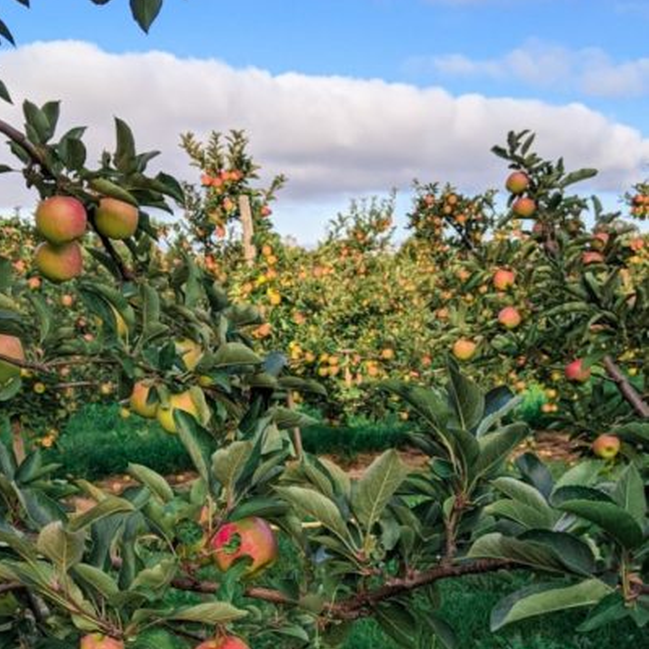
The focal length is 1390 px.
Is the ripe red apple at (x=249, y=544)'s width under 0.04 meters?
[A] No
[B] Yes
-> A
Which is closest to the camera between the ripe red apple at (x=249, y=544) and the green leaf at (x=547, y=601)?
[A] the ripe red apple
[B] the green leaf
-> B
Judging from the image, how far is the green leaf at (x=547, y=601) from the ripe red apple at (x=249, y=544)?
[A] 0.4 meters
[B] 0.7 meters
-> A
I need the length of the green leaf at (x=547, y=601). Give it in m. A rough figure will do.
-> 0.1 meters.
